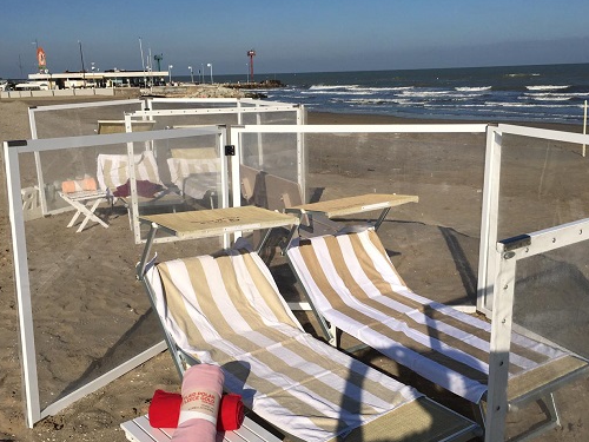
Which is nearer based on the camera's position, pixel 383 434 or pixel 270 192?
pixel 383 434

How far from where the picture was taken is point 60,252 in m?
4.37

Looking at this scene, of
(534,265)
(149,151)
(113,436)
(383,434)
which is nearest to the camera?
(534,265)

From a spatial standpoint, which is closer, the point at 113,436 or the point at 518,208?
the point at 113,436

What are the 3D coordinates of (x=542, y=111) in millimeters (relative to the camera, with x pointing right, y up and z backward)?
(11252, 4975, -28313)

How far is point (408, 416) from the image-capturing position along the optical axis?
2.90 m

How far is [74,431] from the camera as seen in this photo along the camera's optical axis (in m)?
3.54

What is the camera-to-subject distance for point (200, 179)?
5122 mm

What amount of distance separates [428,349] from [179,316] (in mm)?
1523

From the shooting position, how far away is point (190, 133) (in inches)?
184

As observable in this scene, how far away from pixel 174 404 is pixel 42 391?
127 cm

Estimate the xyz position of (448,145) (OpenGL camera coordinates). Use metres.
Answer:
(1.53, 0.75, -6.25)

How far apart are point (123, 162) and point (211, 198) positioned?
1.13 meters

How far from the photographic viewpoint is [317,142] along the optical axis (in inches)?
229

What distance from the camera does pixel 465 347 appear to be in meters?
3.70

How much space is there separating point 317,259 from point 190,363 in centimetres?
140

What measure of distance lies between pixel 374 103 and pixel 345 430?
38011 millimetres

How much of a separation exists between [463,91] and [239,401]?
46.7 m

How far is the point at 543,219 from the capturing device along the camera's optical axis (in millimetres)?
5862

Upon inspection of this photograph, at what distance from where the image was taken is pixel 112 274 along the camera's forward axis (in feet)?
17.3

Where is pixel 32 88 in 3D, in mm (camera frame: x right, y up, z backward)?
(-29362, 14802, -72780)

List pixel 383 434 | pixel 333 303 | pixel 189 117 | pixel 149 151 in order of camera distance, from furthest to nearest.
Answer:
pixel 189 117 > pixel 149 151 > pixel 333 303 > pixel 383 434
